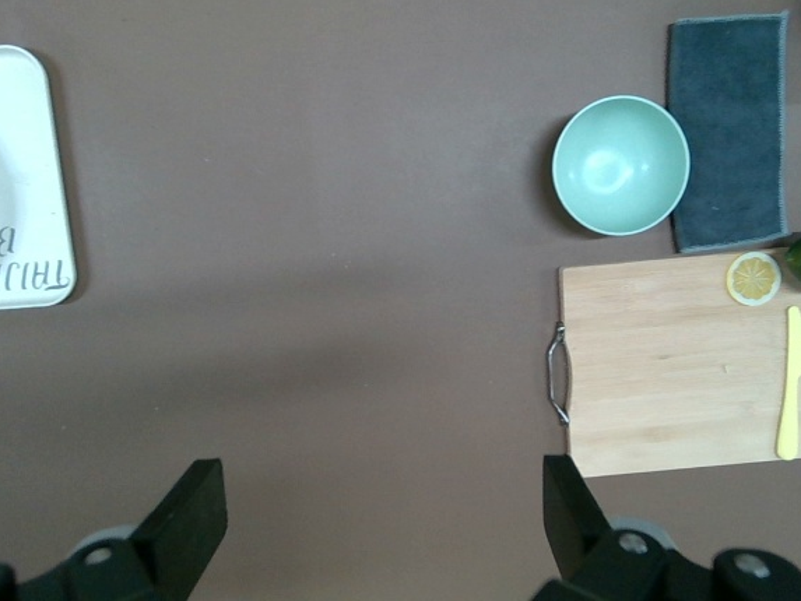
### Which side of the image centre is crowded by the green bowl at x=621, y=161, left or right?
Right

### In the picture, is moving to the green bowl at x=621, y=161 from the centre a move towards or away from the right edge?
Towards

